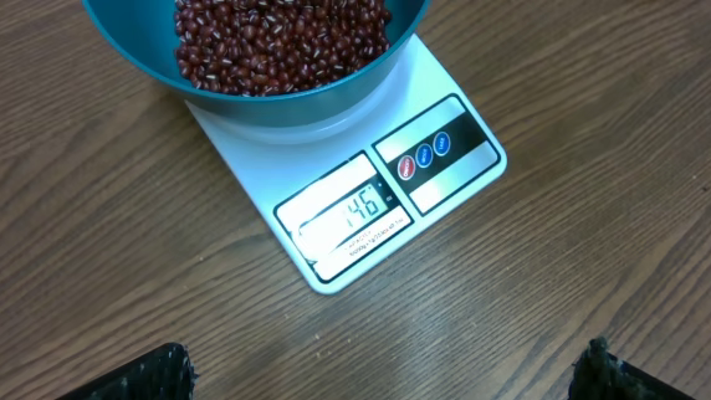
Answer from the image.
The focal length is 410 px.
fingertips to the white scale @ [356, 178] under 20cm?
Yes
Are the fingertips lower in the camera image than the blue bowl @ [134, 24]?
Yes
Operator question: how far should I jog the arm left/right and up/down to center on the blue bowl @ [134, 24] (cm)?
Left: 13.0cm / up: 7.5cm
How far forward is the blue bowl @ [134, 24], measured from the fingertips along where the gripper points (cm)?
15.7cm
